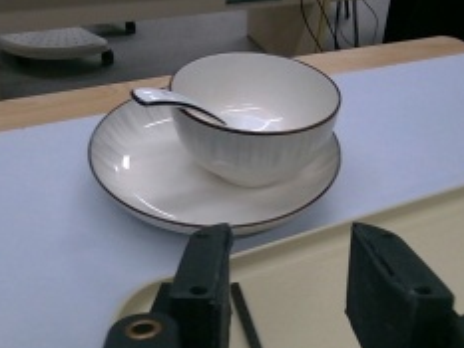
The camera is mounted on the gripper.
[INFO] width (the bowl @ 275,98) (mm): 99
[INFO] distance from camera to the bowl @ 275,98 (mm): 330
